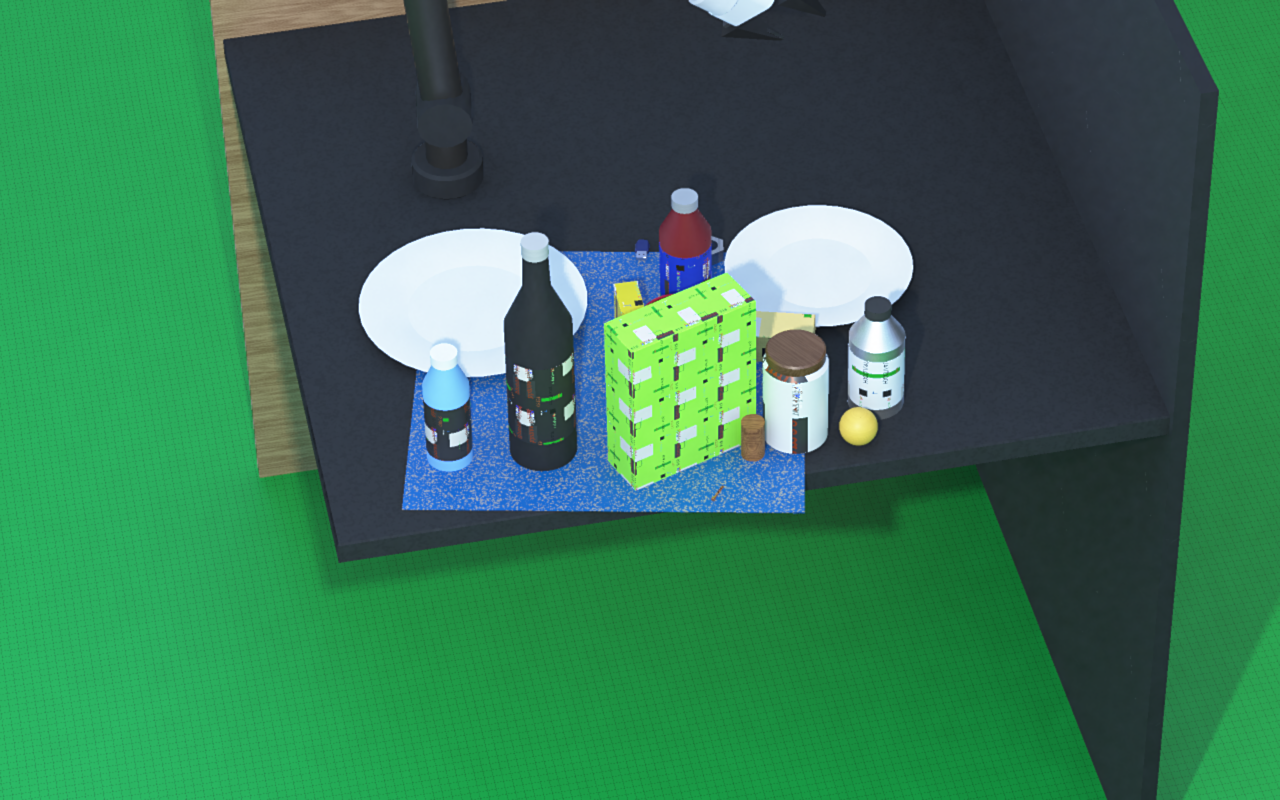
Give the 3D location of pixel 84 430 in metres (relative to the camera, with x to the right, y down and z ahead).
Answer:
(-0.769, 0.042, 6.058)

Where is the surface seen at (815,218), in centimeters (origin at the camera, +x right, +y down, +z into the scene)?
(20.8, -21.5, 517.8)

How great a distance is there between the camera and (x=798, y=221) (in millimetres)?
5176

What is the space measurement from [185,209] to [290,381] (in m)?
0.628

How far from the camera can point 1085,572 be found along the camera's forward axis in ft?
17.838

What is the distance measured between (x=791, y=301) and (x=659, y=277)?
0.530 ft

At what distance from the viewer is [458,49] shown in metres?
5.460

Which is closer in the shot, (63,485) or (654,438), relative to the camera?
(654,438)

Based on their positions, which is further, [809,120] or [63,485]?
[63,485]

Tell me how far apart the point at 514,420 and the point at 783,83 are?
0.759 meters

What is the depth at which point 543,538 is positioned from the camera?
19.288 feet

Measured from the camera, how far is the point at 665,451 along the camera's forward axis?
4.837 metres

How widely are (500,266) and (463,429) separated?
34.7 cm

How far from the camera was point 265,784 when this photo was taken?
555.0 centimetres

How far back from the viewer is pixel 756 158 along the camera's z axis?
5287 millimetres

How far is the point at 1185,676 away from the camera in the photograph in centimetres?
566.4

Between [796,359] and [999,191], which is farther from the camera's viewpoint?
[999,191]
